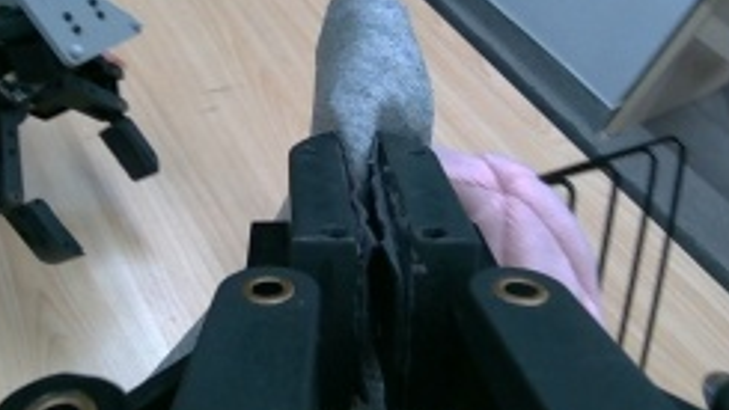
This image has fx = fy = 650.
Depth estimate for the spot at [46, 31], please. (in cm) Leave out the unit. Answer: 27.3
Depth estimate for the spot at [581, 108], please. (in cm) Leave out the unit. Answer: 167.2
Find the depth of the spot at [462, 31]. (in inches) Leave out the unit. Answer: 71.9
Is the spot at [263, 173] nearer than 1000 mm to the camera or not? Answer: yes
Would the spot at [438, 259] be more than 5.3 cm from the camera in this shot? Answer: yes
